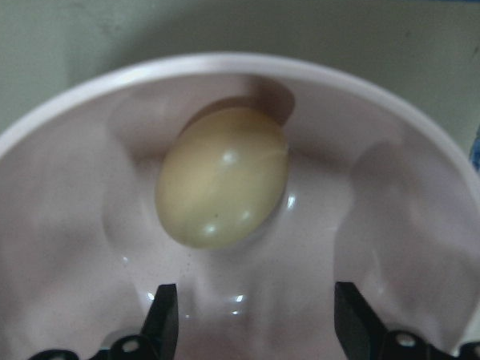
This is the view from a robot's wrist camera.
to point at the egg how must the gripper move in left right and up down Answer: 0.014 metres to the left, then 0.057 metres up
